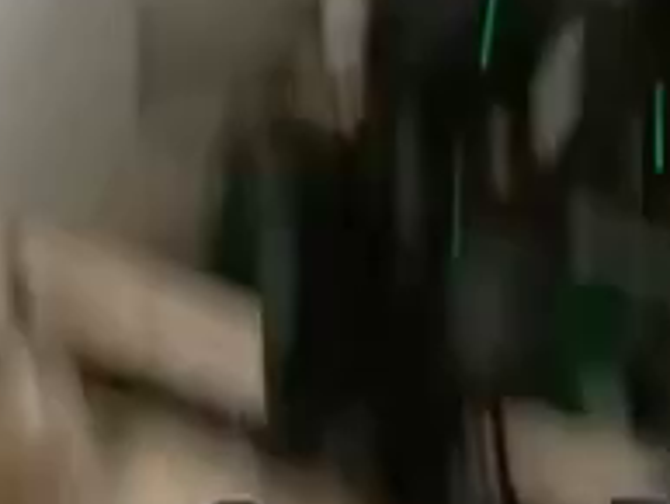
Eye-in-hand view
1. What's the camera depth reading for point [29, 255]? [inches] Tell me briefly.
Point [29, 255] sits 22.2 inches from the camera.
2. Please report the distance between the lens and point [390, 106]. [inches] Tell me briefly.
Along the camera's viewing axis, point [390, 106] is 19.3 inches out.
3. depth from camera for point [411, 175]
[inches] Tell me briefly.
Along the camera's viewing axis, point [411, 175] is 19.3 inches out.
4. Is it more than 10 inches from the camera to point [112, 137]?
Yes.
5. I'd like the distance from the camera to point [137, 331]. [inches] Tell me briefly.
The camera is separated from point [137, 331] by 33.3 inches.
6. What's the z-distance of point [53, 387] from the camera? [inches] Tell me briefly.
Point [53, 387] appears at a camera distance of 27.9 inches.
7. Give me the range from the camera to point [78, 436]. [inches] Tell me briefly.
The depth of point [78, 436] is 26.6 inches.
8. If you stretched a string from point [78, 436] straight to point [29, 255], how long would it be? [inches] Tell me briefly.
The distance from point [78, 436] to point [29, 255] is 6.2 inches.
